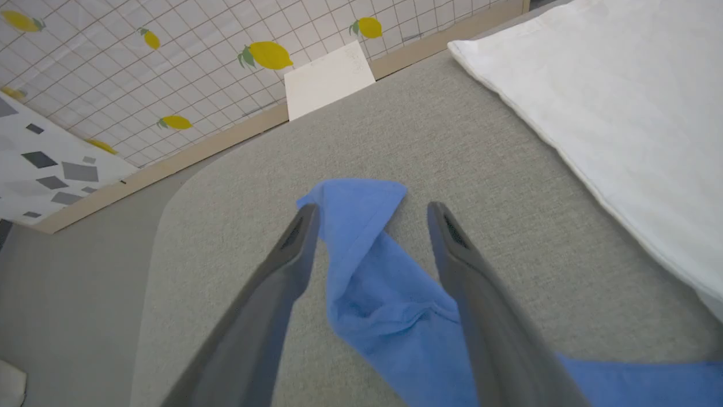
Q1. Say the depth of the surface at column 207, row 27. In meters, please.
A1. about 0.623 m

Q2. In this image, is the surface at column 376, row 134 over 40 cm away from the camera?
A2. nope

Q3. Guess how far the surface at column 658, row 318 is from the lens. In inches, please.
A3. about 5.4 in

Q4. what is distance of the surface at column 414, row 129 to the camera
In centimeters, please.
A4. about 25.4 cm

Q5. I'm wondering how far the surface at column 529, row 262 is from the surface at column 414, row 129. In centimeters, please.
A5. about 14.3 cm

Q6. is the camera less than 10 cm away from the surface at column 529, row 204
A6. nope

